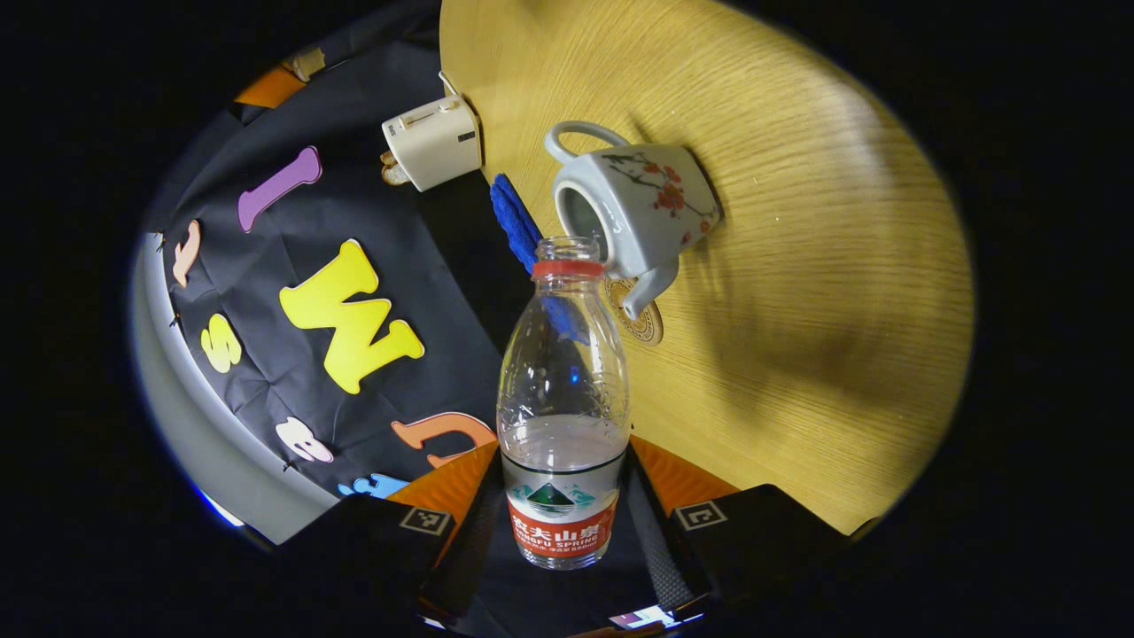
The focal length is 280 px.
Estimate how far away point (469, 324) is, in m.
0.593
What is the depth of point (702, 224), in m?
0.128
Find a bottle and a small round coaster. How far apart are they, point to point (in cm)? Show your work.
Bottle: at (564, 392), depth ≈ 9.4 cm
Small round coaster: at (651, 339), depth ≈ 31.7 cm
Difference across the image ≈ 10.1 cm
Depth difference = 31.7 − 9.4 = 22.3 cm
Total distance = √(difference across the image² + depth difference²) = √(10.1² + 22.3²) = 24.5 cm
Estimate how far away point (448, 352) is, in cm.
59.7
